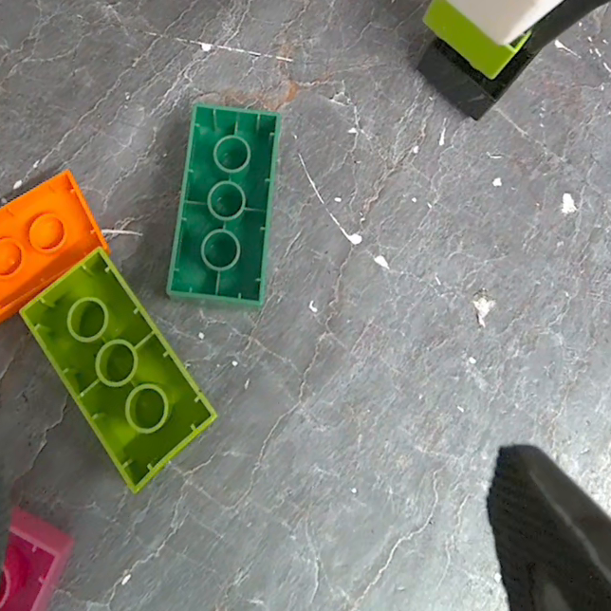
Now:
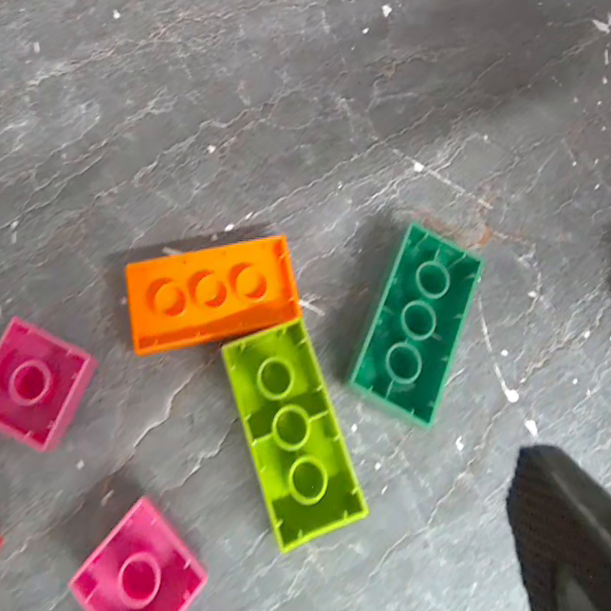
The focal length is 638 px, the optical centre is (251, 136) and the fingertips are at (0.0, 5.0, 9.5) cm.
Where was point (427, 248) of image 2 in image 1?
[224, 124]
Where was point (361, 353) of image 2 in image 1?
[173, 257]
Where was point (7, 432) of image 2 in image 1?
out of view
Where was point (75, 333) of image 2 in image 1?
out of view
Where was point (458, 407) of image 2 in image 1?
[303, 272]
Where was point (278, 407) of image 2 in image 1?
[98, 348]
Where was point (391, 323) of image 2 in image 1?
[200, 214]
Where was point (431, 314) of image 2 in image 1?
[238, 189]
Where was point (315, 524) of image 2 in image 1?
[165, 449]
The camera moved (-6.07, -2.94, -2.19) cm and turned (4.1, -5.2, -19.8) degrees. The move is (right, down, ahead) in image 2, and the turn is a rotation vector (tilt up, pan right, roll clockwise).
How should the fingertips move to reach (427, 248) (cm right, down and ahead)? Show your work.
Same point in image 1: (224, 124)
Lens distortion: small
Corrected for the turn = (224, 124) rotated by (-4.1, 5.2, 19.8) degrees = (279, 170)
Shift in x = 279 - 427 = -148 px
Pixels from centre = 279 - 251 = 28 px
Depth = (focal length * move right - pixels from centre * move ahead) / shift = (638 * (-6.07) - 28 * (-2.19)) / (-148) = (-3872.66 - (-61.32)) / (-148) = -3811.34 / (-148) = 25.8 cm
Right of the camera ~ 7.1 cm
Down from the camera ~ 4.2 cm
Offset = (right, down, depth) - fingertips = (7.1, 4.2, 25.8) - (0.0, 5.0, 9.5) = (7.1, -0.8, 16.3) cm
Is that point where the fingertips would close? no
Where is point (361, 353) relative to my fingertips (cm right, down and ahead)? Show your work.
Same point in image 1: (173, 257)
Lens distortion: small
Corrected for the turn = (173, 257) rotated by (-4.1, 5.2, 19.8) degrees = (185, 279)
Shift in x = 185 - 361 = -176 px
Pixels from centre = 185 - 251 = -66 px
Depth = (focal length * move right - pixels from centre * move ahead) / shift = (638 * (-6.07) - (-66) * (-2.19)) / (-176) = (-3872.66 - 144.54) / (-176) = -4017.2 / (-176) = 22.8 cm
Right of the camera ~ 3.9 cm
Down from the camera ~ 7.3 cm
Offset = (right, down, depth) - fingertips = (3.9, 7.3, 22.8) - (0.0, 5.0, 9.5) = (3.9, 2.3, 13.3) cm
Is that point where the fingertips would close? no
